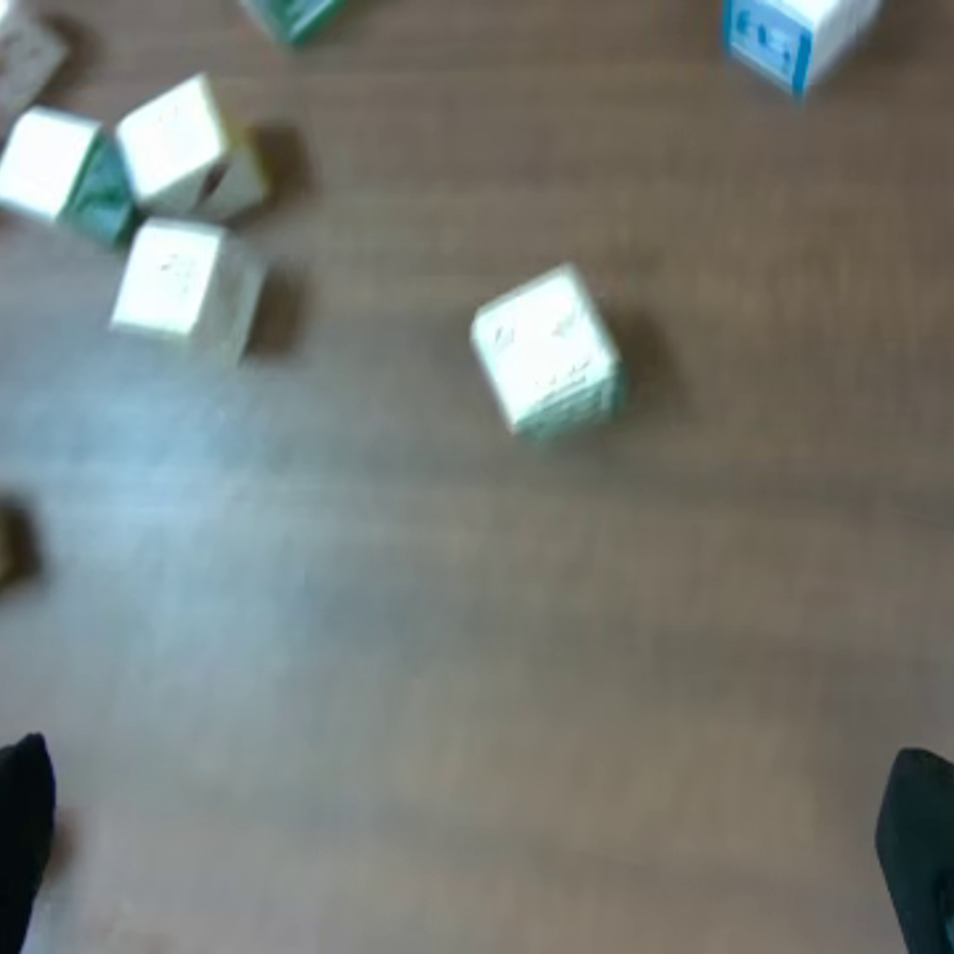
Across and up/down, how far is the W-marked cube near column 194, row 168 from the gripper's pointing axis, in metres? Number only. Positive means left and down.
[0.08, -0.05]
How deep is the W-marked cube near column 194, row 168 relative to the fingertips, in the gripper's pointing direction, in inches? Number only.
8
